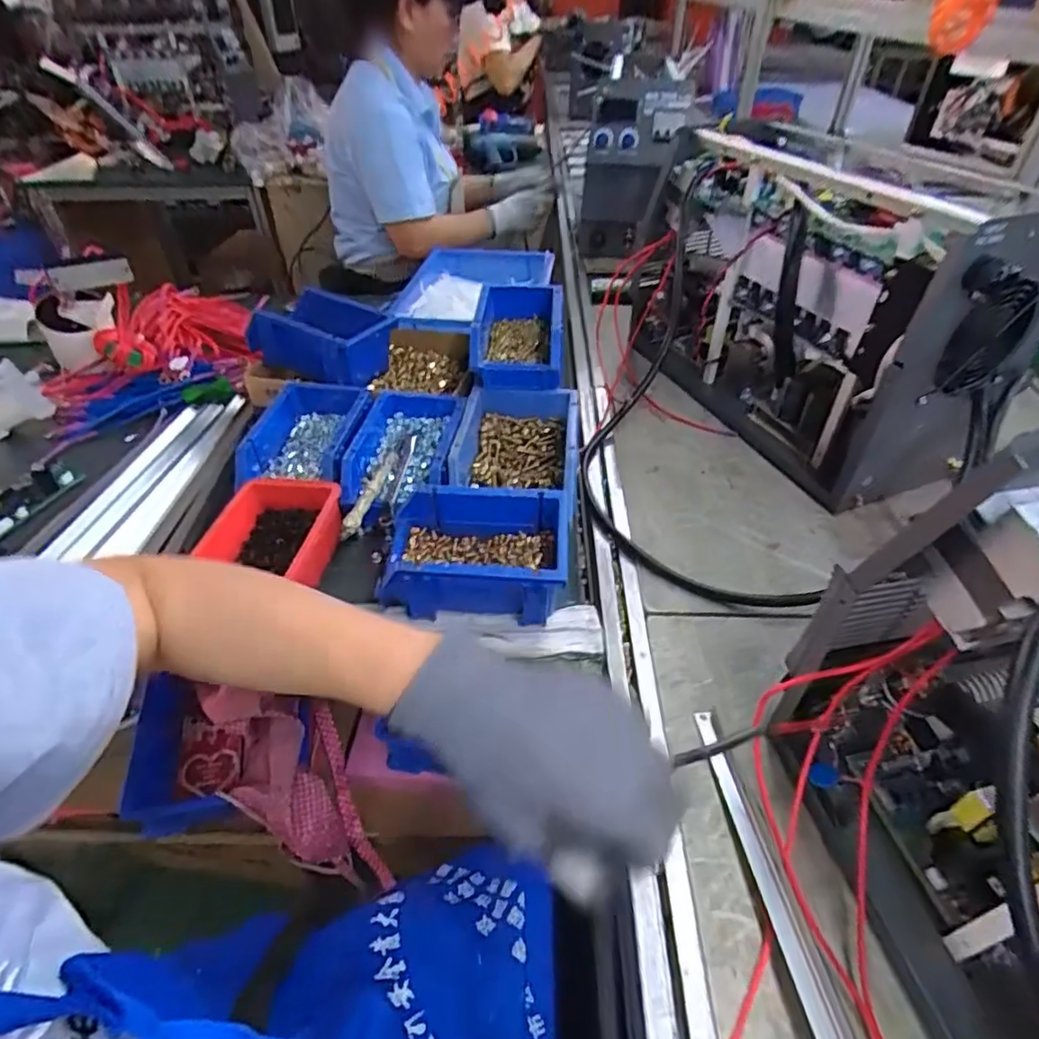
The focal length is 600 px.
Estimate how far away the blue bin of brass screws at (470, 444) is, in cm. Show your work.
Endpoints: (569, 389), (569, 522)
True size ~ 13.9 cm
Size in pixels = 522 - 389 = 133 px
Distance from the camera = focal length * true size / size in pixels = 600 * 13.9 / 133 = 62.7 cm
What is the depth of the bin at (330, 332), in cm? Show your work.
Endpoints: (250, 317), (387, 357)
True size ~ 17.4 cm
Size in pixels = sqrt((387 - 250)**2 + (357 - 317)**2) = 143 px
Distance from the camera = focal length * true size / size in pixels = 600 * 17.4 / 143 = 73.0 cm
